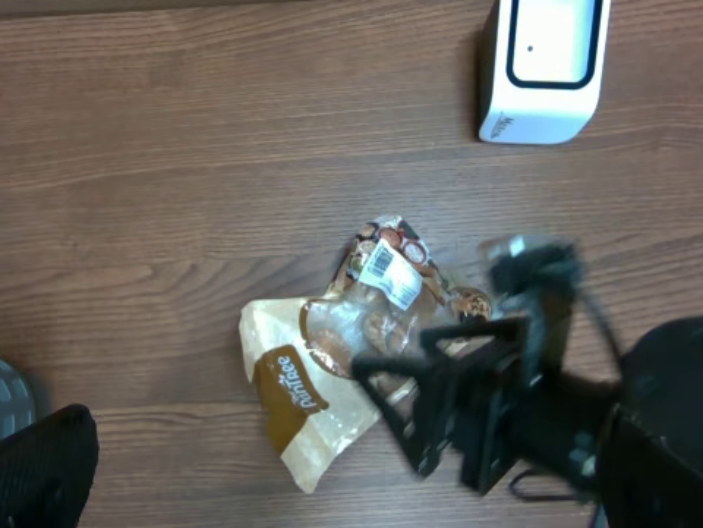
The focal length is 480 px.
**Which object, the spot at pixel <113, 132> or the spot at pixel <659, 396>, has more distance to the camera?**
the spot at pixel <113, 132>

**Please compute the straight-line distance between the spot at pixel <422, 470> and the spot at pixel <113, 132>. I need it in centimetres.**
39.8 cm

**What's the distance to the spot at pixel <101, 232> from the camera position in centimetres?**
42.7 cm

